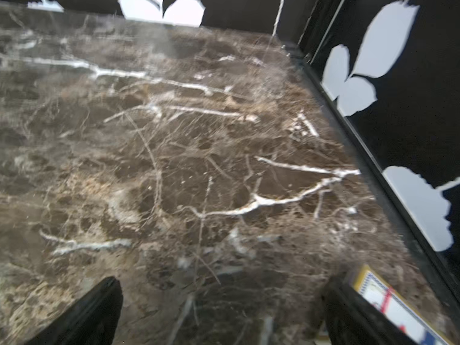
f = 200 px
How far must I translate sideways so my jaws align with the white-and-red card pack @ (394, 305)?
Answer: right 4.4 inches
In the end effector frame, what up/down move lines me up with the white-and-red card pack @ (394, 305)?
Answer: down 1.8 inches
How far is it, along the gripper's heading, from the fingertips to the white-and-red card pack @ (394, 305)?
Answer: 0.7 inches
